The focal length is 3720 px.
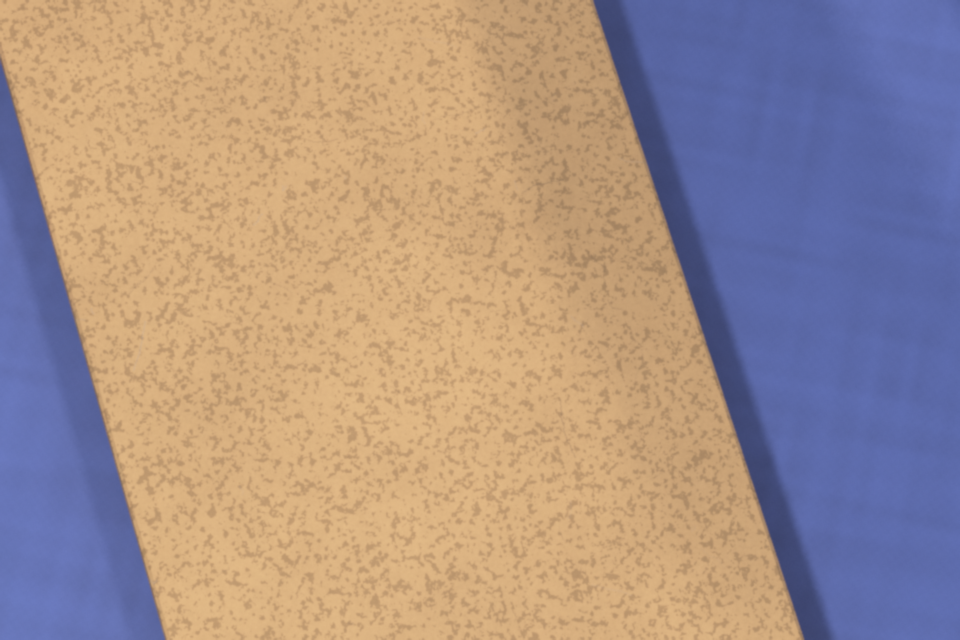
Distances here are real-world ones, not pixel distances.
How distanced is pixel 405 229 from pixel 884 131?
11.6cm

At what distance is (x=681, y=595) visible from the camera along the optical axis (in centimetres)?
79.0

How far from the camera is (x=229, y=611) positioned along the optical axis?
2.575 feet

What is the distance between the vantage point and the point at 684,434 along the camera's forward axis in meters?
0.800

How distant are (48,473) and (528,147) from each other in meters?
0.127

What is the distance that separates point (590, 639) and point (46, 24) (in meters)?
0.181

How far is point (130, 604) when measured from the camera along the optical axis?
80.7 cm

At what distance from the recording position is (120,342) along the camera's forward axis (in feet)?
2.625

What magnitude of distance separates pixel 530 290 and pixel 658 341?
3.0cm

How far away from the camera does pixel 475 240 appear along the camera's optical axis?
0.810 m

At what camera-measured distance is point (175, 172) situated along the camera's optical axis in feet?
2.662

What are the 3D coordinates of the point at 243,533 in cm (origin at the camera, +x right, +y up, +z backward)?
(-5.0, -4.5, -79.0)

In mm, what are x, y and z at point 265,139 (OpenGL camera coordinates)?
(-47, 40, -814)

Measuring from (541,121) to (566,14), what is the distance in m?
0.026

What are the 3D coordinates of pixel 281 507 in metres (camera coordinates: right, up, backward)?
(-0.042, -0.040, -0.792)

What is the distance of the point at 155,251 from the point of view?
806mm

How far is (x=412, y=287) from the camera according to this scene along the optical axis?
2.646 ft

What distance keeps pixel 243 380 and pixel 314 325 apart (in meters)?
0.020
